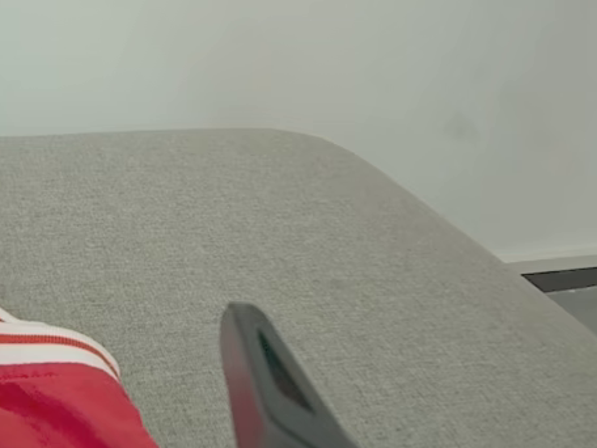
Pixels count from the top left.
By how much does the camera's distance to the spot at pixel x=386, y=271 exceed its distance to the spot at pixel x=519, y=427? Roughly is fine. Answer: 3 in
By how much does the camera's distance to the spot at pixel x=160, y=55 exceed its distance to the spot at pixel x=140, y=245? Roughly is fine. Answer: 12 in
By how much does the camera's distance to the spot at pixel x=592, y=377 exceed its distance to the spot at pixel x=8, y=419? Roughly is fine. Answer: 6 in
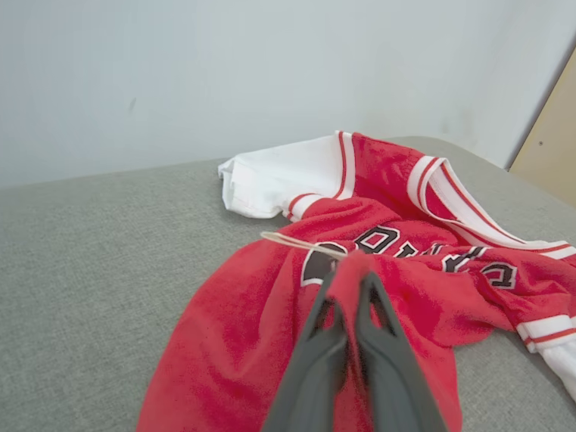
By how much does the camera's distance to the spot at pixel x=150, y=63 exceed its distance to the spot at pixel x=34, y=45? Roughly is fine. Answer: 3 in
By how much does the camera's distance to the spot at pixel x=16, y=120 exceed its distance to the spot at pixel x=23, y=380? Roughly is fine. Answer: 10 in
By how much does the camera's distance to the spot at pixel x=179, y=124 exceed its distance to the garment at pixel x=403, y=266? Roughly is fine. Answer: 12 in
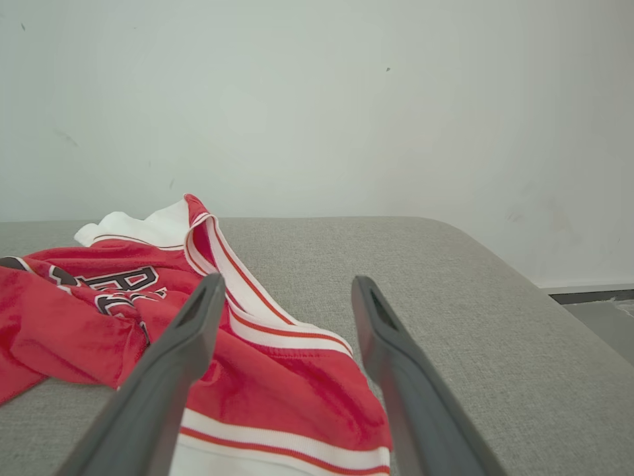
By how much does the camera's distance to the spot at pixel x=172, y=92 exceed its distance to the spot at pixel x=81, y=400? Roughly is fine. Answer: 13 in
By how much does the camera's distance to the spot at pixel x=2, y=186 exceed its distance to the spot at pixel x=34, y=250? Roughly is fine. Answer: 8 in
